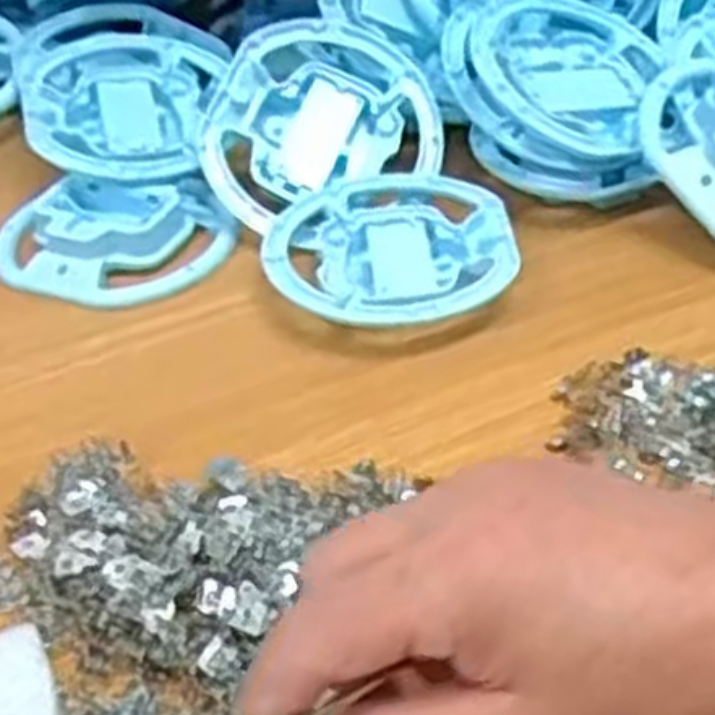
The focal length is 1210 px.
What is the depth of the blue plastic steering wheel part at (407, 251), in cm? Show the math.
Opposite edges: (261, 267), (516, 238)
Physical size: about 10.5 cm
Size in the image = sqrt((516 - 261)^2 + (267 - 238)^2) = 257 px
Depth = focal length * physical size / size in the image = 1210 * 10.5 / 257 = 49.4 cm
